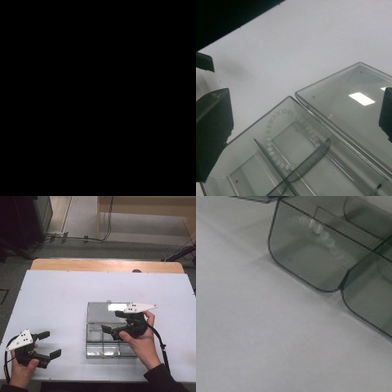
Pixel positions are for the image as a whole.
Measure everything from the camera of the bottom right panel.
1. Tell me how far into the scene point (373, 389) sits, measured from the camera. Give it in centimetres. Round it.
17 centimetres
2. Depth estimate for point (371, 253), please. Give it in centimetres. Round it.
19 centimetres
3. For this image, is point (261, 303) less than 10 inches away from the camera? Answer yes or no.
yes
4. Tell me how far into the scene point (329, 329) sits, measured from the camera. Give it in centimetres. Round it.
19 centimetres
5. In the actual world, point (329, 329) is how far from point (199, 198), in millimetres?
169 millimetres
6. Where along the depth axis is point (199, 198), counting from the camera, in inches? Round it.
11 inches
